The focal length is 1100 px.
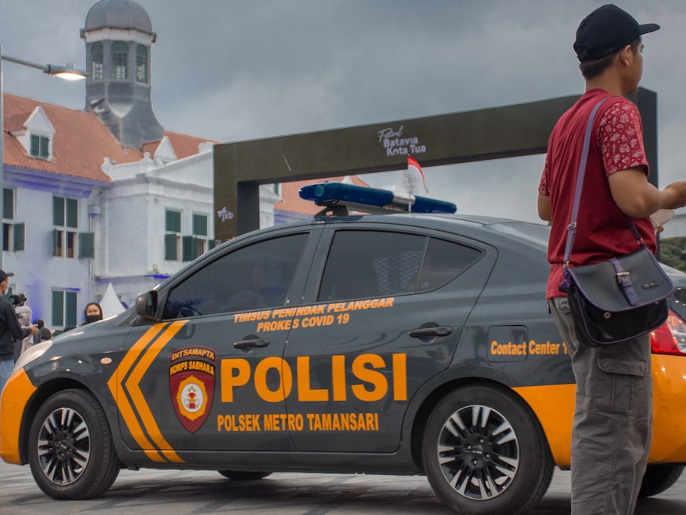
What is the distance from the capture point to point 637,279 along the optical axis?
3.23 metres

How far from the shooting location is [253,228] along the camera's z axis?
57.3 ft

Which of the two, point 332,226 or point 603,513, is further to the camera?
point 332,226

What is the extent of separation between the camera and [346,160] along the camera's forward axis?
1585 cm

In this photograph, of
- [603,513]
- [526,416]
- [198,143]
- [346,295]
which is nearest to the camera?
[603,513]

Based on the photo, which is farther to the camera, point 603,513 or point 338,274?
point 338,274

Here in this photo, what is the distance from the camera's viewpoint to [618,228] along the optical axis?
10.9ft

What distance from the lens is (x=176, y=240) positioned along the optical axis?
143 feet

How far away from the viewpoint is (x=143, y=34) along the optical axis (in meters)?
47.4

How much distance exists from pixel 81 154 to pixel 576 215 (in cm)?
4117

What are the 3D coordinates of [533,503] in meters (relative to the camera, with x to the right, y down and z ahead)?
(0.89, 1.15, 5.15)

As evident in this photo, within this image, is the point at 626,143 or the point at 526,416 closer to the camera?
the point at 626,143

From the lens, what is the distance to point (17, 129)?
4047 cm

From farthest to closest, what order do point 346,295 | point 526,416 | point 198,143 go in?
1. point 198,143
2. point 346,295
3. point 526,416

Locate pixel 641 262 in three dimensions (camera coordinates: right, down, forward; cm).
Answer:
(88, 2, 326)

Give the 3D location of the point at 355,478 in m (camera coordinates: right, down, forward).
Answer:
(0.09, 1.61, 8.06)

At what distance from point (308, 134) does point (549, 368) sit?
11324mm

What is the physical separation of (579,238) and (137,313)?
3.91 metres

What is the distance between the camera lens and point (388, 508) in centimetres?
610

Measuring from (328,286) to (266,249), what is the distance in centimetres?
56

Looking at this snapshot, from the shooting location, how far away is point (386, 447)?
5642 mm

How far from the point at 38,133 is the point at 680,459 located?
3859 cm

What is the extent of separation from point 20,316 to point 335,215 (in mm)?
9517
